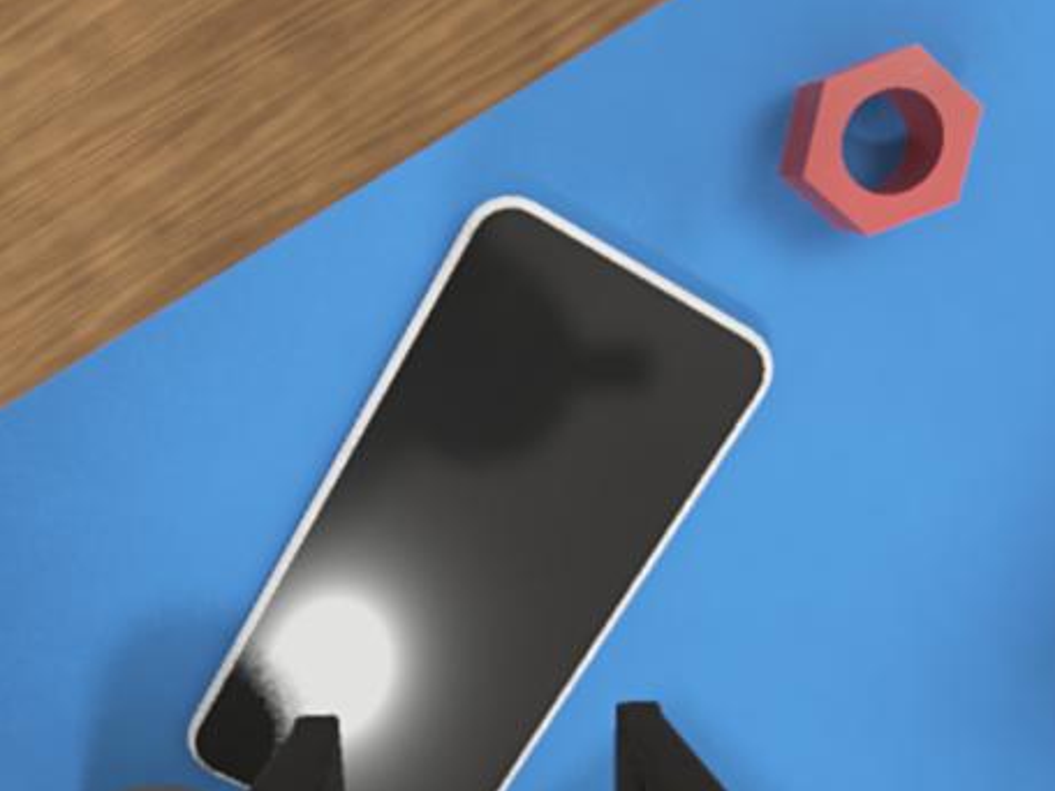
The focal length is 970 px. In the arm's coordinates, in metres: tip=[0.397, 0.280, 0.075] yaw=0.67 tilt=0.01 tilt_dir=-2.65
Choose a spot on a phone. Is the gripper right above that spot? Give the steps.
Phone: at (484, 526)
Where the gripper would land: (476, 513)
Gap right in the picture ≈ 0.002 m
Gap up in the picture ≈ -0.003 m
Picture right, in the arm's axes = (cos(yaw), sin(yaw)) = (cos(0.67), sin(0.67)) = (0.784, 0.621)
Picture up, in the arm's axes = (-sin(yaw), cos(yaw)) = (-0.621, 0.784)
Move = gap right × picture right + gap up × picture up = 0.002 × (0.784, 0.621) + (-0.003) × (-0.621, 0.784) = (0.003, -0.001) m
Goal = tip + move = (0.397, 0.280) + (0.003, -0.001) = (0.400, 0.279) m
Distance to move = √(0.003² + (-0.001)²) = 0.003 m
Lined up (within 0.02 m)? 0.003 < 0.02, so yes
